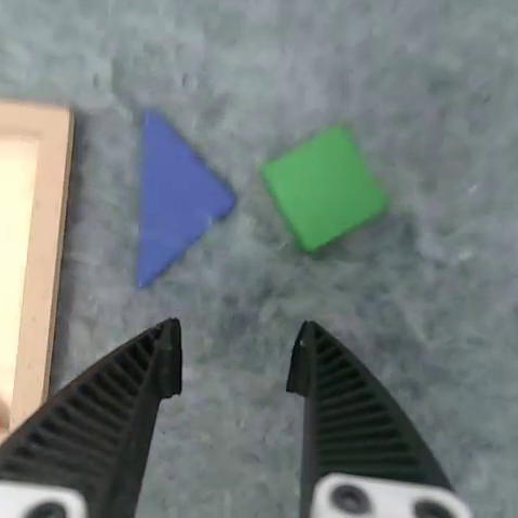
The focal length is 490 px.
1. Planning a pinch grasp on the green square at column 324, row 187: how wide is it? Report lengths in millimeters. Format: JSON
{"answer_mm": 36}
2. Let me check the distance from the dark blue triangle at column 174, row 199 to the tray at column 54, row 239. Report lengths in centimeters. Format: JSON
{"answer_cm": 4.4}
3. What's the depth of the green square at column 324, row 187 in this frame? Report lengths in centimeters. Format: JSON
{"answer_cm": 18.1}
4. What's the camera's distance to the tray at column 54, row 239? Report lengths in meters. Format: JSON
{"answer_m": 0.170}
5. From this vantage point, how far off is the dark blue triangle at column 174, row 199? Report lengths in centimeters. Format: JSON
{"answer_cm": 17.7}
